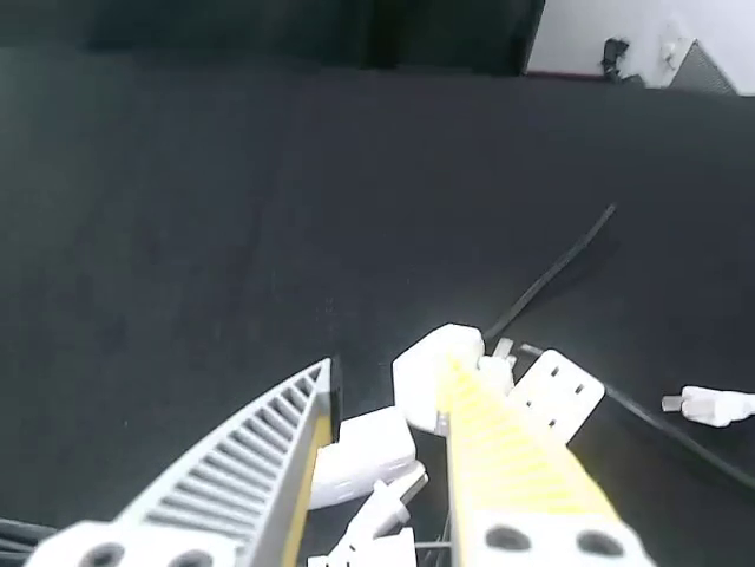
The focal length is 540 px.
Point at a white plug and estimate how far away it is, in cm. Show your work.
Pixel: (714, 408)
Opposite edges: (706, 423), (710, 389)
Size in the image = sqrt((710 - 706)^2 + (423 - 389)^2) = 34 px
Actual size: about 1.5 cm
Distance = focal length * actual size / size in the image = 540 * 1.5 / 34 = 23.8 cm
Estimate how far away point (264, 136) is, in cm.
35.8
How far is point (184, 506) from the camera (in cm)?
7.8
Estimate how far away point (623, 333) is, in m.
0.272
